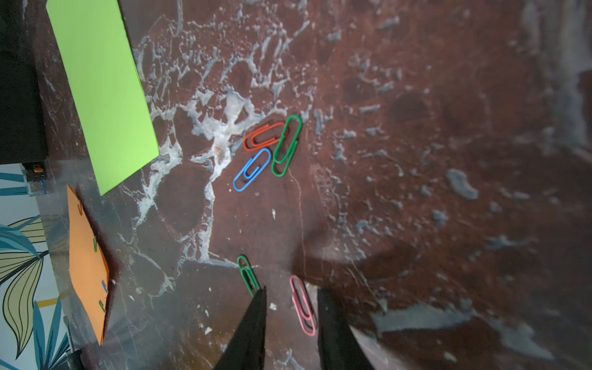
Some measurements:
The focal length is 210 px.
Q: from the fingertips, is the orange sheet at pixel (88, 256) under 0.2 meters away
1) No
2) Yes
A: 1) No
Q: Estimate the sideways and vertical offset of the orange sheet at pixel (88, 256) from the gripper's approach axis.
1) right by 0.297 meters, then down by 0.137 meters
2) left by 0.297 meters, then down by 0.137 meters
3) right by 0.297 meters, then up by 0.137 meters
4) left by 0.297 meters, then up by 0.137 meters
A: 2) left by 0.297 meters, then down by 0.137 meters
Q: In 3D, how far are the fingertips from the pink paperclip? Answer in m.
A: 0.013 meters
